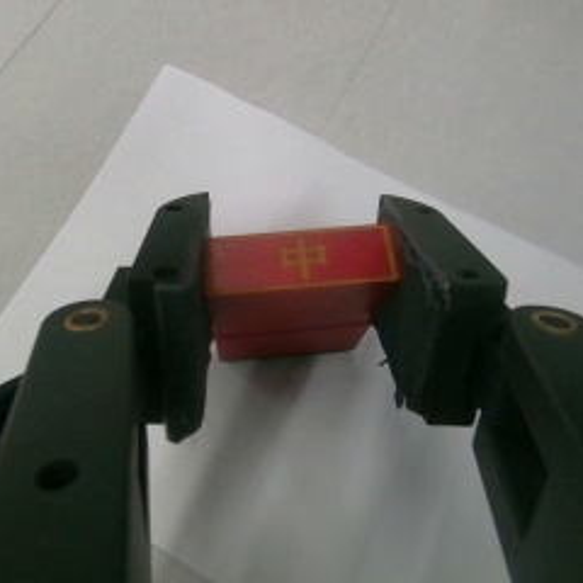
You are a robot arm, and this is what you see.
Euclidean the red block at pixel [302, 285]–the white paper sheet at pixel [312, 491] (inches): 1.9
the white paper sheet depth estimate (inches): 4.5
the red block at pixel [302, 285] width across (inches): 1.3
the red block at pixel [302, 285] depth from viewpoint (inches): 3.7
